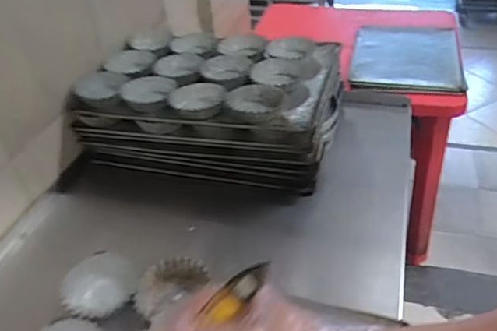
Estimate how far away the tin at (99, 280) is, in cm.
66.2
